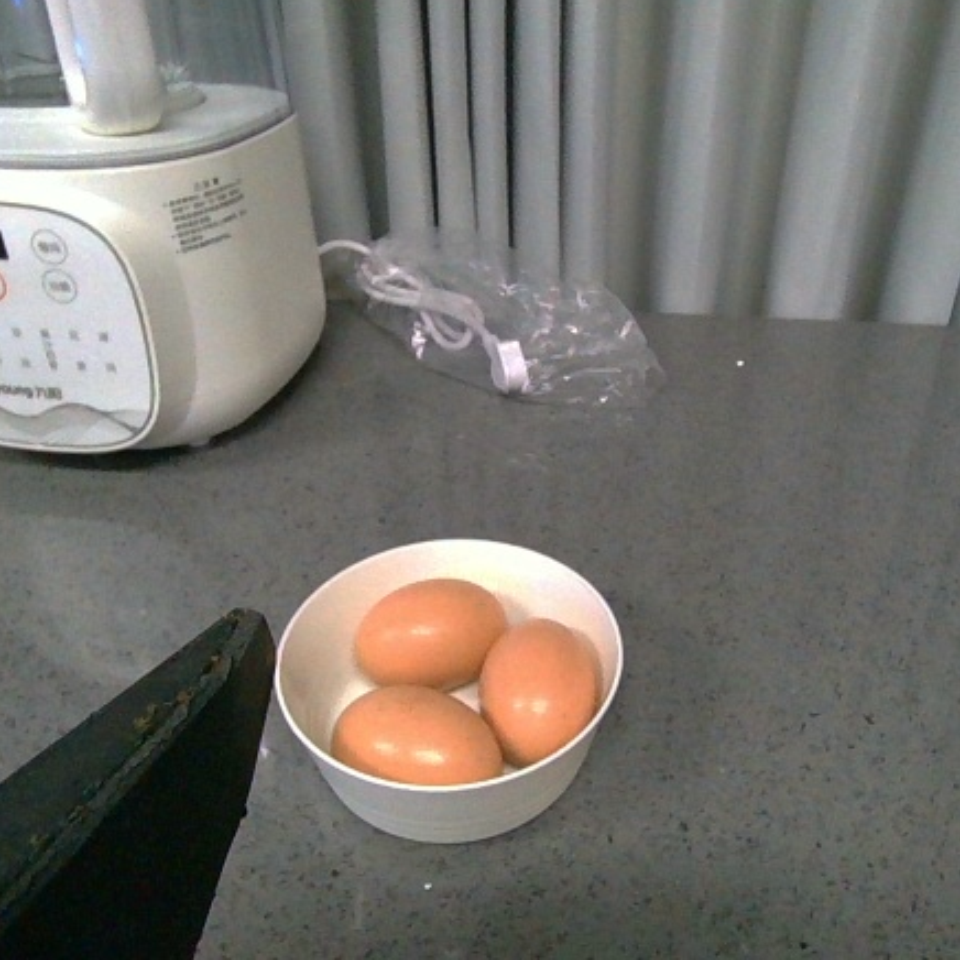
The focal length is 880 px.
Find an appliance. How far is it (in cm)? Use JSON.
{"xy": [82, 232], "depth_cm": 40.0}
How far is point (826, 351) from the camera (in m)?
0.647
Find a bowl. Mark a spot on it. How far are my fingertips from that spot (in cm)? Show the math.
Where the fingertips would meet: at (609, 639), depth ≈ 10.0 cm
Bowl: at (315, 672), depth ≈ 32.0 cm
Forward = object depth - fingertip depth = 32.0 - 10.0 = 22.0 cm
Right of the fingertips ≈ -9.0 cm
Down from the fingertips ≈ 6.2 cm
Distance = sqrt(forward^2 + right^2 + down^2) = sqrt(22.0^2 + (-9.0)^2 + 6.2^2) = 24.6 cm
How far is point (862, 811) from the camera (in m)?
0.302
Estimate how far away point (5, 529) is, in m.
0.442
